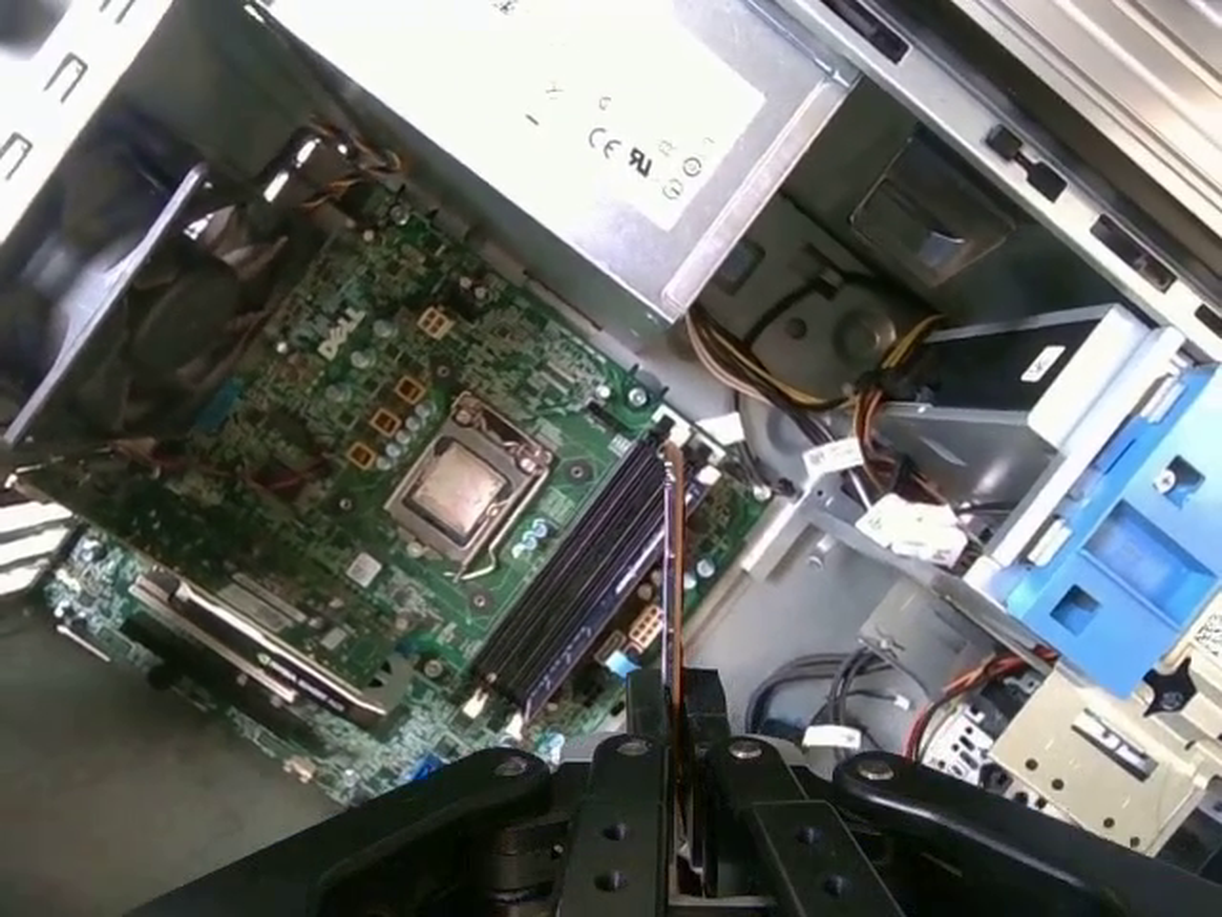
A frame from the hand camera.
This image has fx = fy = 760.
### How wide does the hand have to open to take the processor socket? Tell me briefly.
About 0.049 metres, judging by the image.

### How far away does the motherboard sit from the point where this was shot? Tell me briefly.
Roughly 0.346 metres from the viewpoint.

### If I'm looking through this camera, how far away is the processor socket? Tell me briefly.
0.339 metres, roughly.

